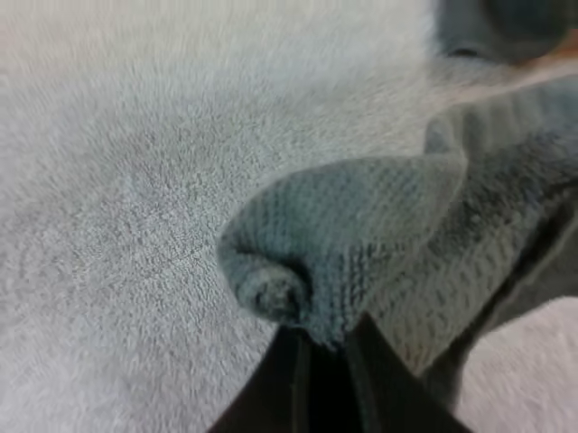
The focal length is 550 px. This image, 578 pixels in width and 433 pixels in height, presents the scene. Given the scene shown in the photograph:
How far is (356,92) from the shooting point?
261 millimetres

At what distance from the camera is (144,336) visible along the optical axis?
219mm

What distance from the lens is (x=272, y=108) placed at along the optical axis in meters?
0.247

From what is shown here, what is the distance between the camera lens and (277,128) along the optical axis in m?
0.247

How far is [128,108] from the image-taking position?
22.9cm

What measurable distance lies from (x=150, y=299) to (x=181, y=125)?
0.242 feet

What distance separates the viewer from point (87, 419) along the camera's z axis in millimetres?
211

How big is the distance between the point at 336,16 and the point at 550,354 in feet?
0.631

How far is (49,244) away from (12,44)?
81mm

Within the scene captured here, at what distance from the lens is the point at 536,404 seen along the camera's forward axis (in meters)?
0.263

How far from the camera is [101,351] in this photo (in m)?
0.215

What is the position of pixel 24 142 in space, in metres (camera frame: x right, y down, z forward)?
(-0.108, -0.033, 0.216)

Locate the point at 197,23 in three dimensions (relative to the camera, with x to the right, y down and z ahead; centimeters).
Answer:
(-4.6, -8.9, 24.2)

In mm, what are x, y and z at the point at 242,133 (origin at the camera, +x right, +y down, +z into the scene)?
(-26, -41, 242)

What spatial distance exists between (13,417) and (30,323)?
35 millimetres

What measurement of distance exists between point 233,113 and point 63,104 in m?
0.068

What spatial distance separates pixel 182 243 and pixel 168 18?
9.8 cm

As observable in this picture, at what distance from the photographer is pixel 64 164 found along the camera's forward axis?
0.219 m
